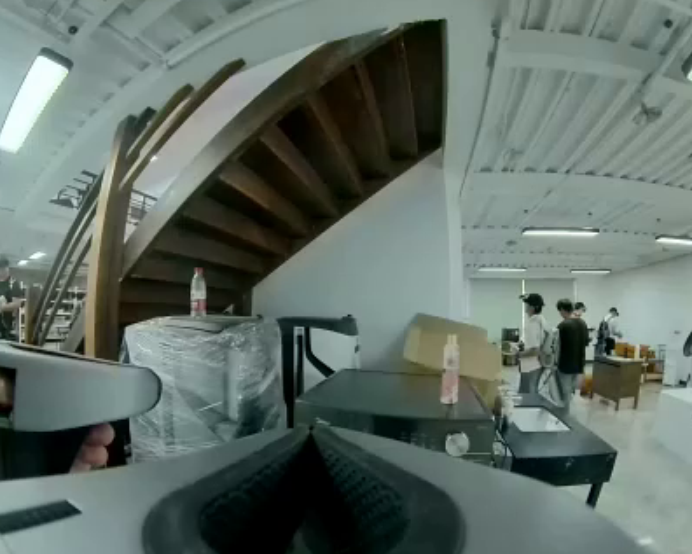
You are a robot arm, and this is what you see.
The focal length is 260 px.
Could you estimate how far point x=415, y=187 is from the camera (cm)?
220.4
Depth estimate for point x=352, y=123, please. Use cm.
149.7
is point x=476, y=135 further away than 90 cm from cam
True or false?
true
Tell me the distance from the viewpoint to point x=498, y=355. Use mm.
1383
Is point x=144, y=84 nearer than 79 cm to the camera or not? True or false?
false
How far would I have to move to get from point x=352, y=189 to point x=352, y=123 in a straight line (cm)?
62.0
